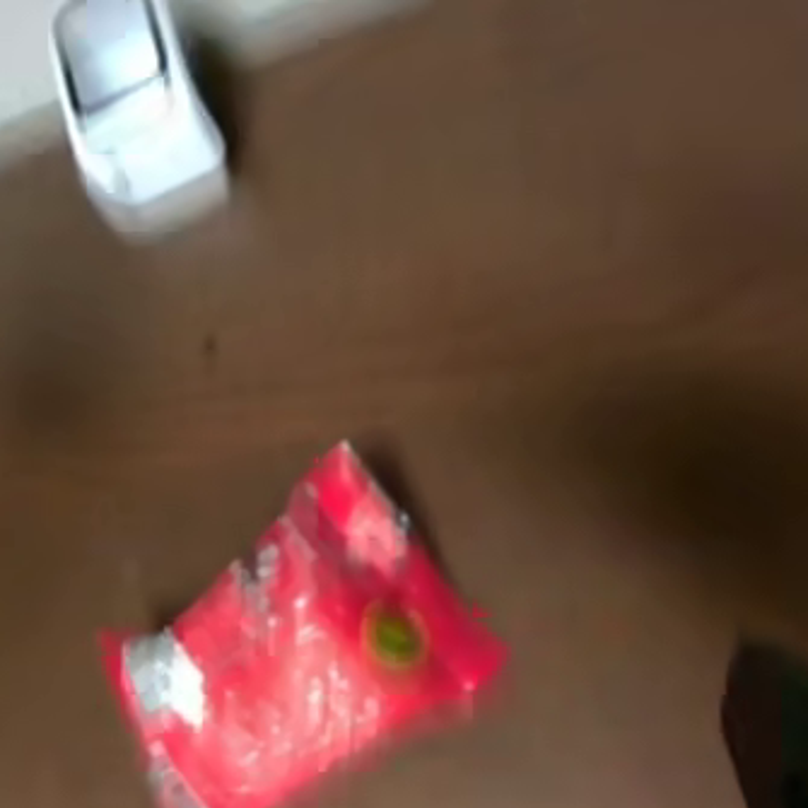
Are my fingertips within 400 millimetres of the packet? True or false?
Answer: true
